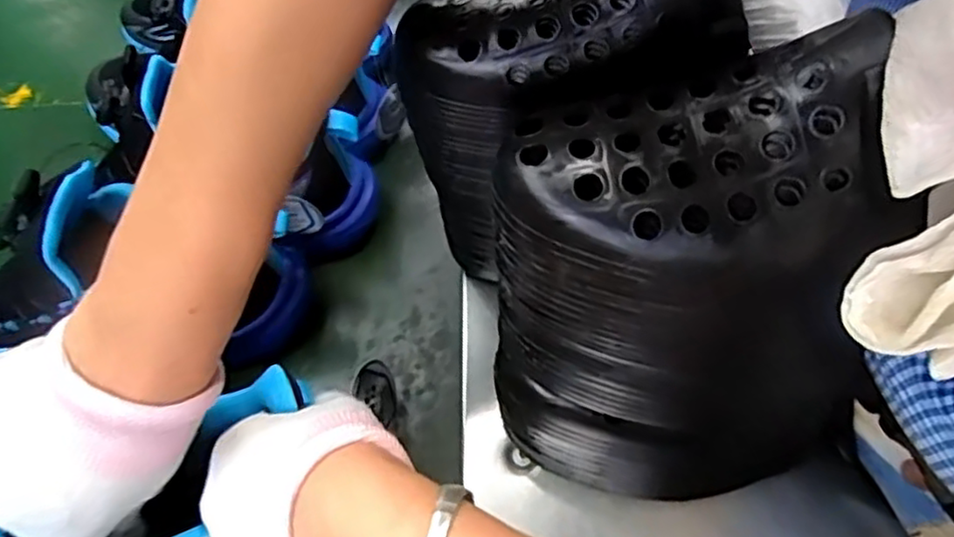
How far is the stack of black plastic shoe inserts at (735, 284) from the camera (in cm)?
28.7
